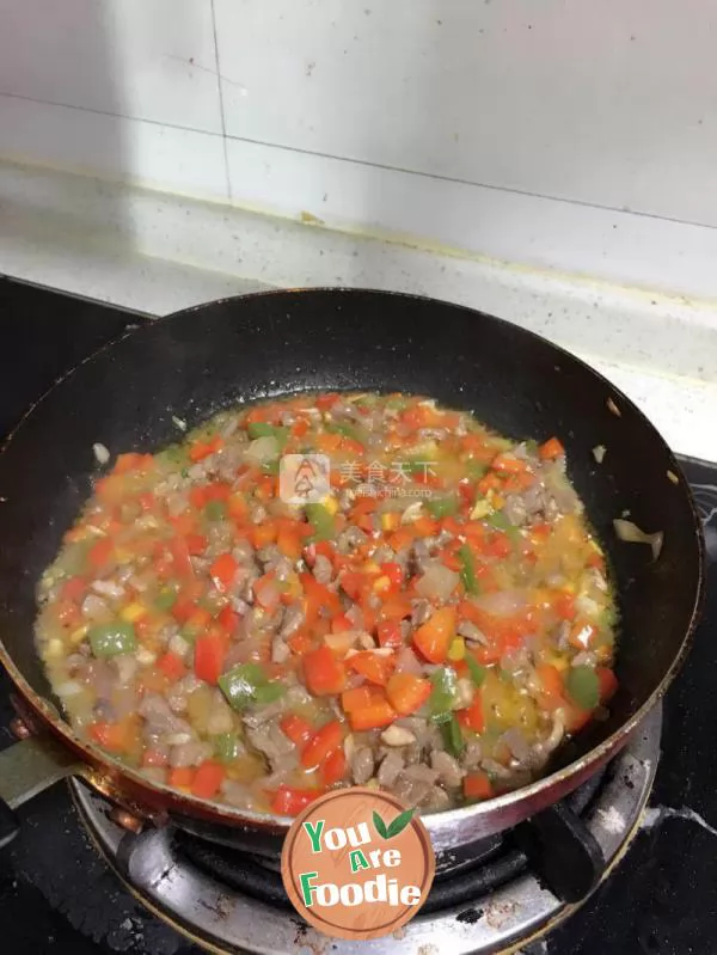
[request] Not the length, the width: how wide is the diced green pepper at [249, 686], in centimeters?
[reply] My estimate is 1.8cm.
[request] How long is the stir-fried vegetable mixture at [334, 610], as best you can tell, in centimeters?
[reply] Best guess, 23.4cm.
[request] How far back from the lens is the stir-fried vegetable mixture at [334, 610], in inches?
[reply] I'd estimate 19.9in.
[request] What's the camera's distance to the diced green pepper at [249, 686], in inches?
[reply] Maybe 18.7in.
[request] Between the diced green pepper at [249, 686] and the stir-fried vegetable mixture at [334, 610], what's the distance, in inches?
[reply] About 2.0in apart.
